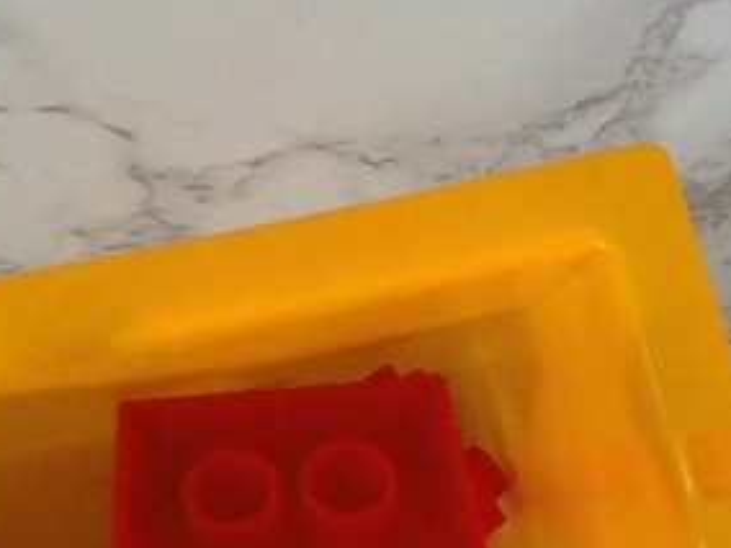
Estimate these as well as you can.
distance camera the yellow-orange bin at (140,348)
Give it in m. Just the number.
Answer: 0.108
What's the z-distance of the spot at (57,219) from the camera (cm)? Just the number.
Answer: 18.5
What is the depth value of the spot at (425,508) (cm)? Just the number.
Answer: 13.5
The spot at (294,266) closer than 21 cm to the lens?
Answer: yes
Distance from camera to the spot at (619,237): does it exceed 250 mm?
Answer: no
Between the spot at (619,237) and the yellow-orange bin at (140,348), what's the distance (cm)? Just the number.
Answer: 5.2
